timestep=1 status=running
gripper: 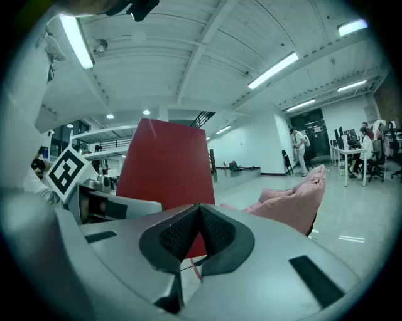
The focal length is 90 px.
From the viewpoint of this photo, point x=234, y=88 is 2.21 m away.
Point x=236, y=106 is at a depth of 2.92 m.
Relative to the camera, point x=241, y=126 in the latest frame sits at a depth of 4.25 m.
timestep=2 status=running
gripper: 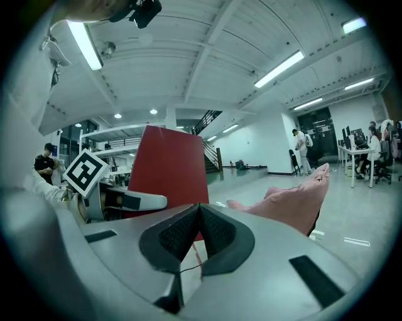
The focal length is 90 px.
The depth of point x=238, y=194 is 2.29 m.
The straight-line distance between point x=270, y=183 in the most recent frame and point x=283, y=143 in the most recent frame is 1.62 m.
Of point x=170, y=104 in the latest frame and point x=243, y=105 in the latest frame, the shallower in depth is point x=170, y=104 in the latest frame.
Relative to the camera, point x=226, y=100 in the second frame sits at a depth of 2.82 m.
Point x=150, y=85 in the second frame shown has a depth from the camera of 1.69 m.
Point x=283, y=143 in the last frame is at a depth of 2.80 m.
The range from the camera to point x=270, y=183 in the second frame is 2.46 m.
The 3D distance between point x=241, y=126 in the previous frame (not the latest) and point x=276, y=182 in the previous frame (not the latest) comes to 2.96 m.
